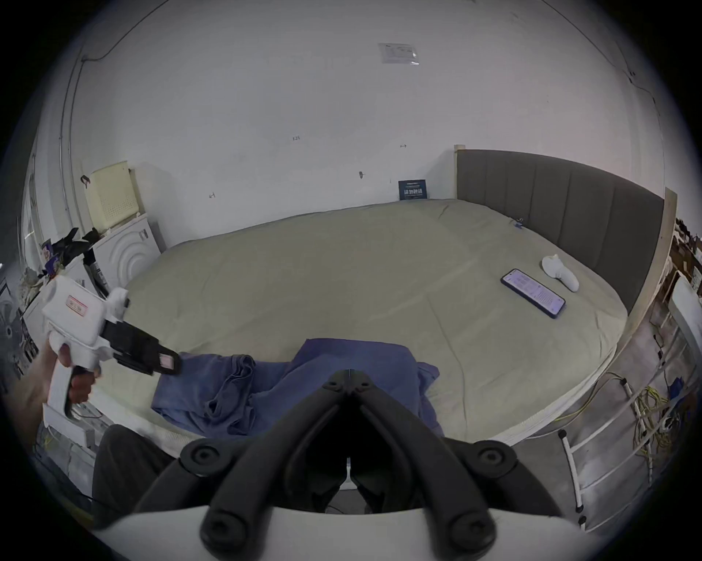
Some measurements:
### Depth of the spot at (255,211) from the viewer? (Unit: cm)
Seen from the camera, the spot at (255,211) lies at a depth of 118.5cm.

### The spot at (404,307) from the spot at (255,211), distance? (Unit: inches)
In the real scene, the spot at (404,307) and the spot at (255,211) are separated by 46.3in, point to point.

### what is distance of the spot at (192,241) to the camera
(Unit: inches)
Relative to the camera, the spot at (192,241) sits at a depth of 45.4in.

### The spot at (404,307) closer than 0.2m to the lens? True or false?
false

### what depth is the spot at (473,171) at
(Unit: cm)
The camera is separated from the spot at (473,171) by 85.4cm.

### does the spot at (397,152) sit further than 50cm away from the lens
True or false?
true

